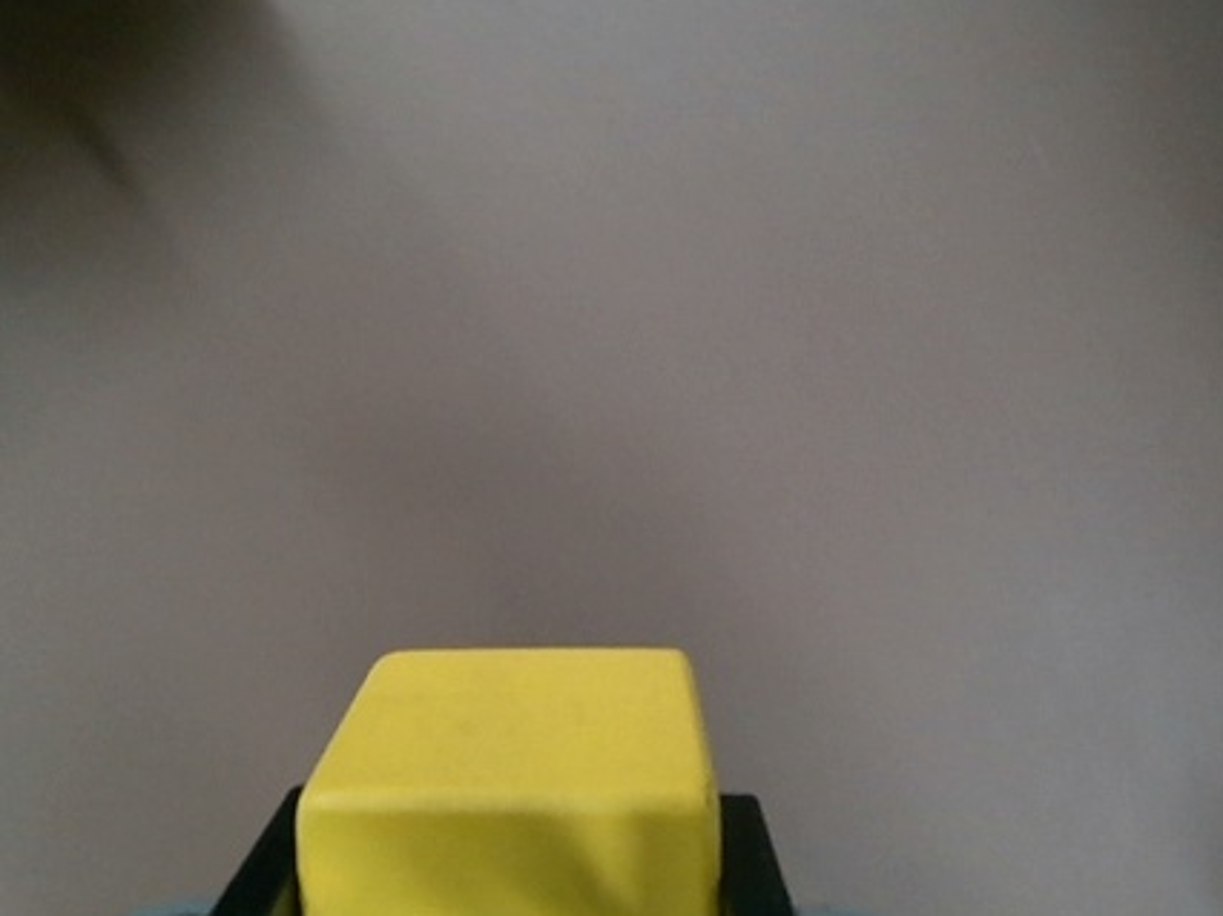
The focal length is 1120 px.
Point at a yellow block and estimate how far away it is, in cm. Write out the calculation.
Position in the image: (512, 805)
Endpoints: (302, 891), (716, 891)
Span in pixels = 716 - 302 = 414 px
Real span: about 5.0 cm
Depth = focal length * real span / span in pixels = 1120 * 5.0 / 414 = 13.5 cm
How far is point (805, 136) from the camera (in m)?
0.46
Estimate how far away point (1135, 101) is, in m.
0.45
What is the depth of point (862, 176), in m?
0.46
